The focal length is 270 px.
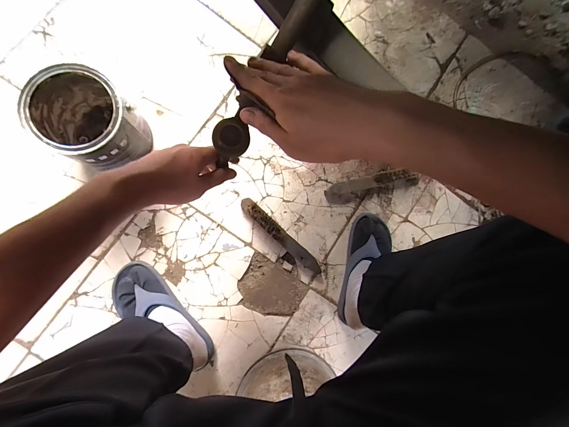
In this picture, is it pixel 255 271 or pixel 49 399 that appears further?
pixel 255 271

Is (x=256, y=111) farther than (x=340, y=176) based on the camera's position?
No

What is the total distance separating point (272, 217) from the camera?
0.623 metres

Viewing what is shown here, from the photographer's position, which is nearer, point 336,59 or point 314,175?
point 336,59

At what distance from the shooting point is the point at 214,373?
565 mm

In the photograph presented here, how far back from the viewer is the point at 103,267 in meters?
0.560

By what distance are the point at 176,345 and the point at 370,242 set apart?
42.4cm

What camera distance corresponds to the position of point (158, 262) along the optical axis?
22.91 inches

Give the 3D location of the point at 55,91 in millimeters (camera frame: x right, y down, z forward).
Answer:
(-399, -213, 471)

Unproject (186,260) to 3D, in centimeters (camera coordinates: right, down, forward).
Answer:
(-21.5, 10.3, 58.9)

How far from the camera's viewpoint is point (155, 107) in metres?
0.598

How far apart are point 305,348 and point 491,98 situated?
0.793 m

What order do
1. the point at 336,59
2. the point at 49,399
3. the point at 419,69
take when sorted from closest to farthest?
the point at 49,399, the point at 336,59, the point at 419,69

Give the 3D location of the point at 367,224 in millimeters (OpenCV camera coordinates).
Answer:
(189, 26, 609)

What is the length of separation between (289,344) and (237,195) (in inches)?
13.86

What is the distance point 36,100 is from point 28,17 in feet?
1.147

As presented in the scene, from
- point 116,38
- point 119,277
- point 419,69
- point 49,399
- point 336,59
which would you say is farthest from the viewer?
point 419,69

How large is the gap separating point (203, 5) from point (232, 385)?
84.8 centimetres

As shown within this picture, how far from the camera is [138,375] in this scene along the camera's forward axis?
0.292 meters

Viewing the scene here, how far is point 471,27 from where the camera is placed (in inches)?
27.94

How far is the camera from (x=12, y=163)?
0.555 m

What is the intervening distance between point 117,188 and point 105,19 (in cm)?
58.4

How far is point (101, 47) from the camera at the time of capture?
1.921 feet
